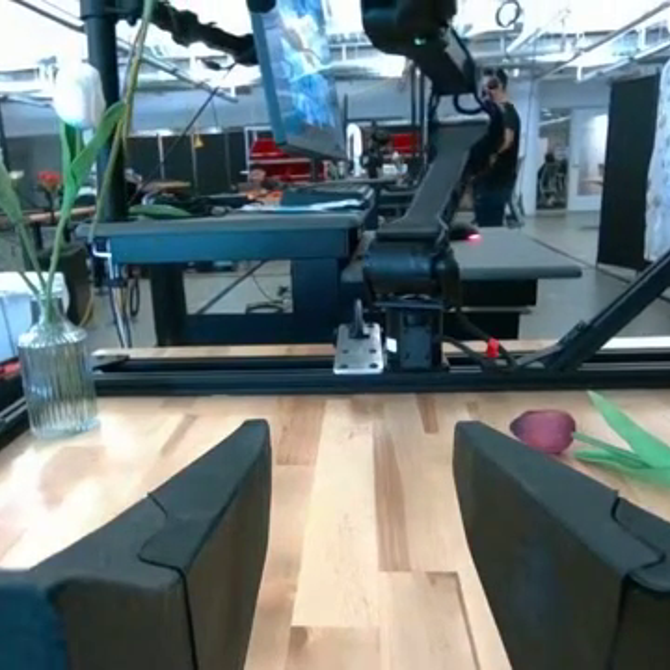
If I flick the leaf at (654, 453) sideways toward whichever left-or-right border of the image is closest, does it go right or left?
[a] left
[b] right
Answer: b
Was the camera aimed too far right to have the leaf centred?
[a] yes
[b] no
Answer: b
